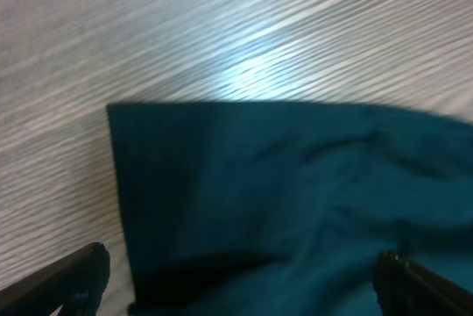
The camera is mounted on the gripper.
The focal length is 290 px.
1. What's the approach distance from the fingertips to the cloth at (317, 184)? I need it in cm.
11.3 cm
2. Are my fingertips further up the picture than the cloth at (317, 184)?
no
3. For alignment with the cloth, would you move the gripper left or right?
right
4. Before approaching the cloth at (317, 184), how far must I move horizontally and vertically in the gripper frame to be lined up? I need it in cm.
5.6 cm right and 3.9 cm down
